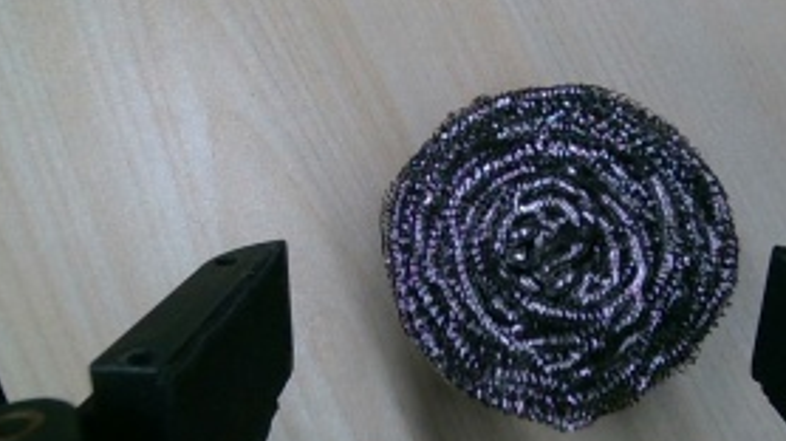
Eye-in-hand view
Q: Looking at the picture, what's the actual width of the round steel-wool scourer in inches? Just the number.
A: 2.2
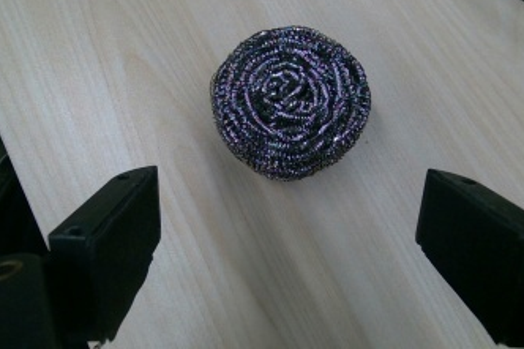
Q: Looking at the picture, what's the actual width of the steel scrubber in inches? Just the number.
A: 2.3
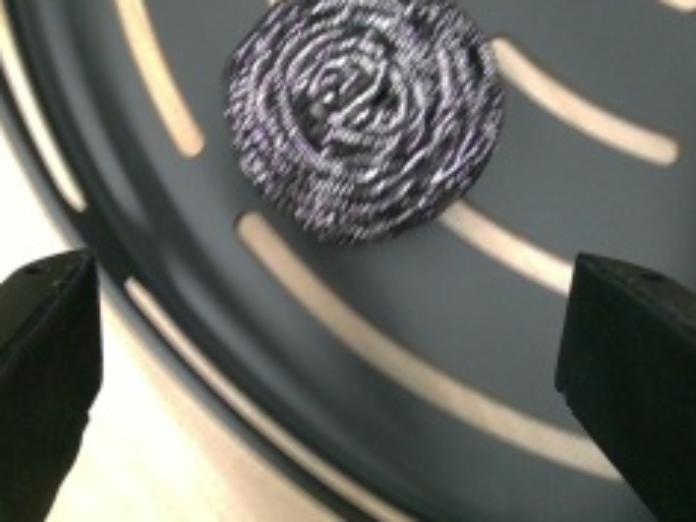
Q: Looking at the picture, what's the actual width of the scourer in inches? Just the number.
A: 2.3
